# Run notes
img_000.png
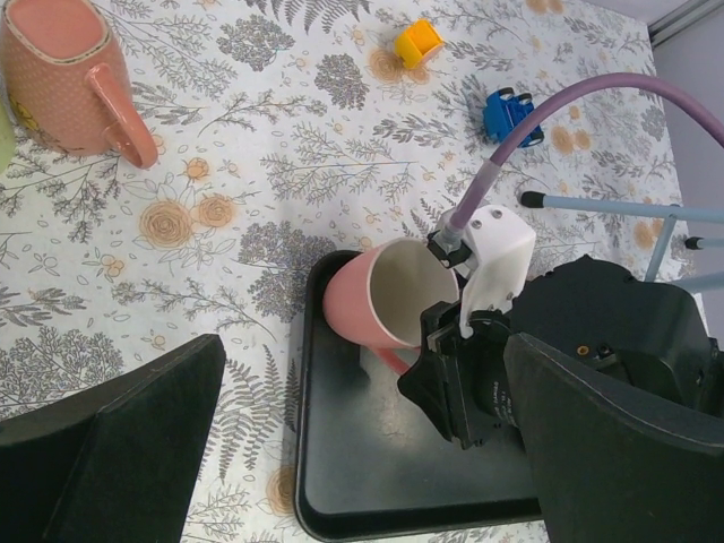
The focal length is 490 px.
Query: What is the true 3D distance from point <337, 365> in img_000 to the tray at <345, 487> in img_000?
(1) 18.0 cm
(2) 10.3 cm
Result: (2) 10.3 cm
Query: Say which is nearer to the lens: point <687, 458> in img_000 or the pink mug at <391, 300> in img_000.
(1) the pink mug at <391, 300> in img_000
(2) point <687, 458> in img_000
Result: (2) point <687, 458> in img_000
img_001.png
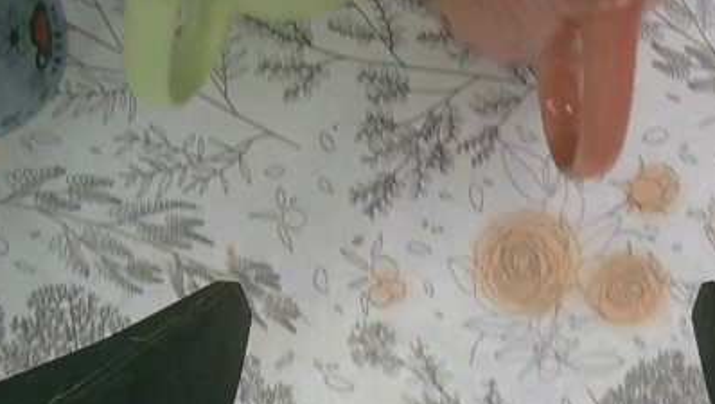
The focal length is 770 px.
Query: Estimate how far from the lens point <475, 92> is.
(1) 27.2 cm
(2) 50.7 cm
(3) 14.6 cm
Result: (1) 27.2 cm
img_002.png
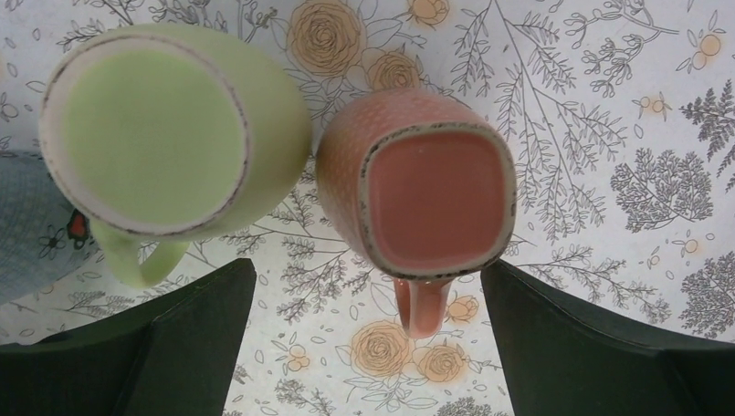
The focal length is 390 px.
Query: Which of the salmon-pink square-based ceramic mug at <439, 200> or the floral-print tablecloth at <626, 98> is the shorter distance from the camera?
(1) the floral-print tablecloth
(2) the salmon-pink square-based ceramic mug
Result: (2) the salmon-pink square-based ceramic mug
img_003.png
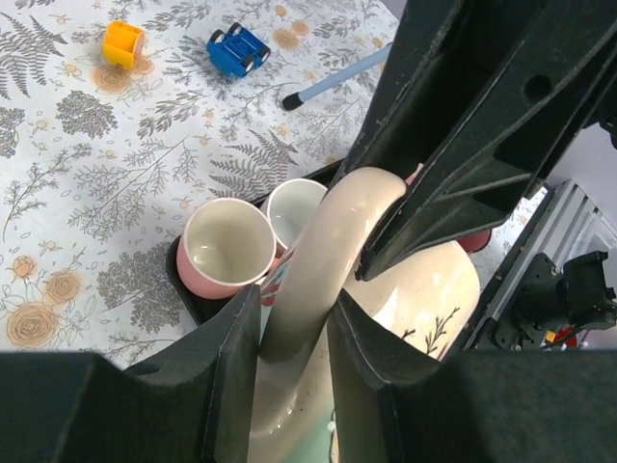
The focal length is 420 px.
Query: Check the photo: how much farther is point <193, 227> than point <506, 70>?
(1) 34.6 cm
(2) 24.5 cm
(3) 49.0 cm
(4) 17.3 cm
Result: (2) 24.5 cm
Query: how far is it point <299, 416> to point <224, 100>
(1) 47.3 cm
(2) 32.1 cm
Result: (1) 47.3 cm
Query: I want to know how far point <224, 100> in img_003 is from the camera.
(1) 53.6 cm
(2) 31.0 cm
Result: (1) 53.6 cm
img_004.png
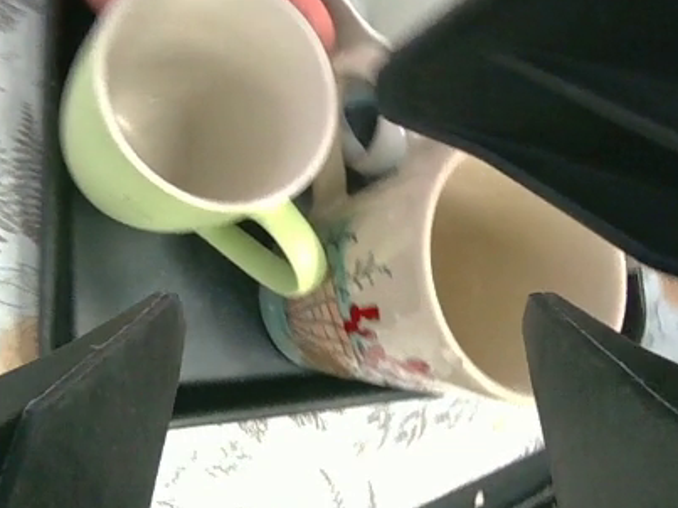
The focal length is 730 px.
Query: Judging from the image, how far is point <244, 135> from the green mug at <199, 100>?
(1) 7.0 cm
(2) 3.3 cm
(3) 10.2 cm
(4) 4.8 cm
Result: (2) 3.3 cm
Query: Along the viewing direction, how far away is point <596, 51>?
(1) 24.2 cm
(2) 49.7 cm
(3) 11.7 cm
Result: (3) 11.7 cm
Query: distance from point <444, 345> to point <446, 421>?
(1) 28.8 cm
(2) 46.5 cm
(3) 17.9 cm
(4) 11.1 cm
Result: (3) 17.9 cm
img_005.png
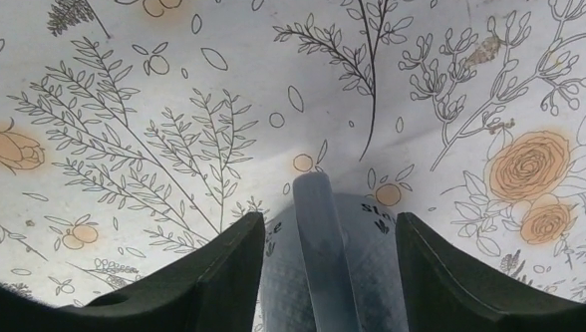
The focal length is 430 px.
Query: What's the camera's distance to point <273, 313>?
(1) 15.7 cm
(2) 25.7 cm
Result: (1) 15.7 cm
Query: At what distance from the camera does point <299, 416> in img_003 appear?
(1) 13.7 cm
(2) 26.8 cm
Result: (1) 13.7 cm
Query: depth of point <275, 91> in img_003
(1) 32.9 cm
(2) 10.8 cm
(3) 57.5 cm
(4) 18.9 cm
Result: (3) 57.5 cm
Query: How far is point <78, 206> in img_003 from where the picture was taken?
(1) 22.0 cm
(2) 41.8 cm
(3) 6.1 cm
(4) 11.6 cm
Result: (2) 41.8 cm
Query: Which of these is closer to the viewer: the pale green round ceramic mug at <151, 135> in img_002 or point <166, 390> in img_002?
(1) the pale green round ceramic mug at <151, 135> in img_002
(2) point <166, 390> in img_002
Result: (2) point <166, 390> in img_002
